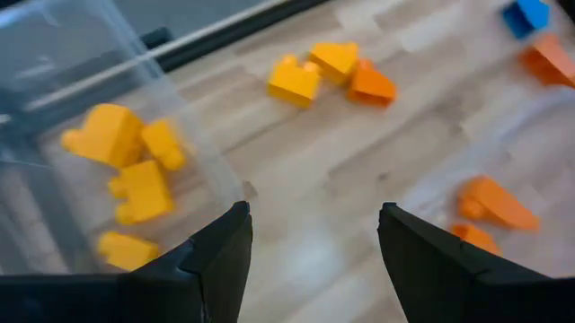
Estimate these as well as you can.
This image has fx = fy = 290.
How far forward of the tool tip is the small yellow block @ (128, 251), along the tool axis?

Only counting the approach direction, the small yellow block @ (128, 251) is forward of the fingertip plane by 17 centimetres.

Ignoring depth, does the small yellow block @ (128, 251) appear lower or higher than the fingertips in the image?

The small yellow block @ (128, 251) is lower in the image.

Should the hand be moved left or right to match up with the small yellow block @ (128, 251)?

For alignment with the small yellow block @ (128, 251), the direction of travel is left.

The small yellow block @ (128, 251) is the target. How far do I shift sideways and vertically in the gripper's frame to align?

To center the small yellow block @ (128, 251) on the tool axis, the gripper moves 19 centimetres left and 14 centimetres down.

